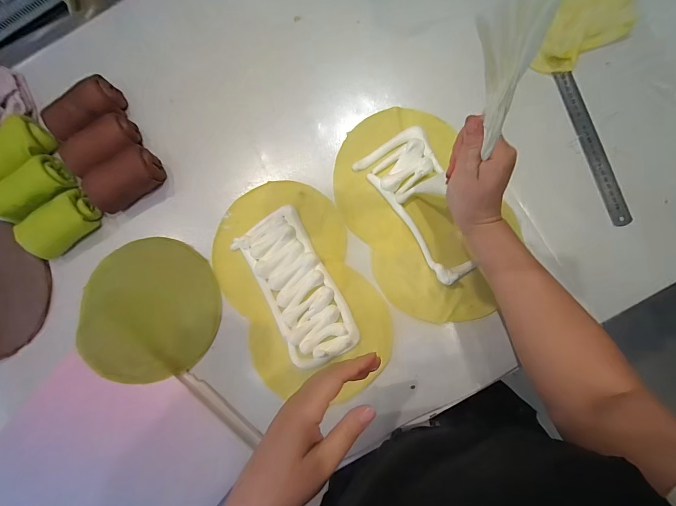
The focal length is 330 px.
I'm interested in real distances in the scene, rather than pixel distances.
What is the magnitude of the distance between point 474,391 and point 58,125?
0.69 metres

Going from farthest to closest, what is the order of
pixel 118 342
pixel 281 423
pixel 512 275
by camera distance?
pixel 118 342 → pixel 512 275 → pixel 281 423

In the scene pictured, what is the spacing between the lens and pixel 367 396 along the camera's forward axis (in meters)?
0.46

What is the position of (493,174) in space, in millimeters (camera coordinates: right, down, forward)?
(154, -77, 327)

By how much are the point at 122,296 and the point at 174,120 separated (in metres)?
0.28

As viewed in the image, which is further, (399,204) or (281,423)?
(399,204)

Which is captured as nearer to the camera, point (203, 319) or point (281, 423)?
point (281, 423)

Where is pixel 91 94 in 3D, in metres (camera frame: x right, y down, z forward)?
(-0.352, -0.227, 0.473)

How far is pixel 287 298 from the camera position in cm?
47.1

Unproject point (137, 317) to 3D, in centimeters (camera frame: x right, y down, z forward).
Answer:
(-28.3, 9.1, 46.7)

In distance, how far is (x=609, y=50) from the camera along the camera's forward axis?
46.6 centimetres

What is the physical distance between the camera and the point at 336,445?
26.2 cm

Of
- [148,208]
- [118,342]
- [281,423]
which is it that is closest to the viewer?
[281,423]

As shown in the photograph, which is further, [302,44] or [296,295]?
[302,44]

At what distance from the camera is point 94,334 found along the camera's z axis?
0.46 metres

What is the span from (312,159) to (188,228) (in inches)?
8.52

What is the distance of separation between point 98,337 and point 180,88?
39.8 centimetres

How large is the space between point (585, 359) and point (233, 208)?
1.513ft

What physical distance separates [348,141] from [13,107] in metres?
0.52

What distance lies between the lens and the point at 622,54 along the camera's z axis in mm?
465

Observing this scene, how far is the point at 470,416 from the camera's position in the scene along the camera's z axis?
416mm

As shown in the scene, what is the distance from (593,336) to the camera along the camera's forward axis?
0.31 metres

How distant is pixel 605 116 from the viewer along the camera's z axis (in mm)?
471
